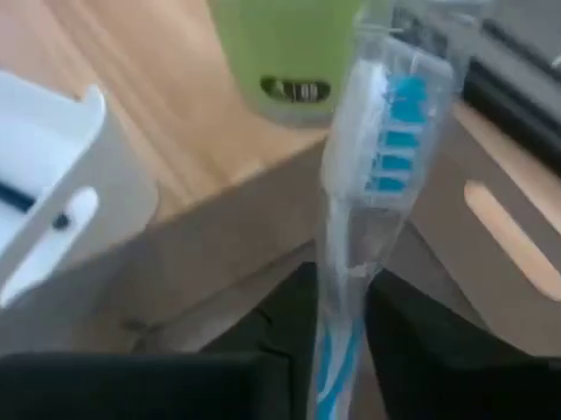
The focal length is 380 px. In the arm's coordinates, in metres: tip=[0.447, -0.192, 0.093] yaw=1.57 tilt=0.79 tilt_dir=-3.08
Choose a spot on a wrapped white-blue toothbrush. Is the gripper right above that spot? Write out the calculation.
Wrapped white-blue toothbrush: pixel (372, 128)
Where the gripper would land: (345, 324)
Offset right in the picture: about 0.005 m
Offset up in the picture: about 0.025 m
Picture right, in the arm's axes = (cos(yaw), sin(yaw)) = (cos(1.57), sin(1.57)) = (0.001, 1.000)
Picture up, in the arm's axes = (-sin(yaw), cos(yaw)) = (-1.000, 0.001)
Move = offset right * picture right + offset up * picture up = 0.005 * (0.001, 1.000) + 0.025 * (-1.000, 0.001) = (-0.025, 0.005) m
Goal = tip + move = (0.447, -0.192) + (-0.025, 0.005) = (0.422, -0.187) m
Length of the move = sqrt((-0.025)^2 + 0.005^2) = 0.025 m
Lined up (within 0.02 m)? 0.025 >= 0.02, so no
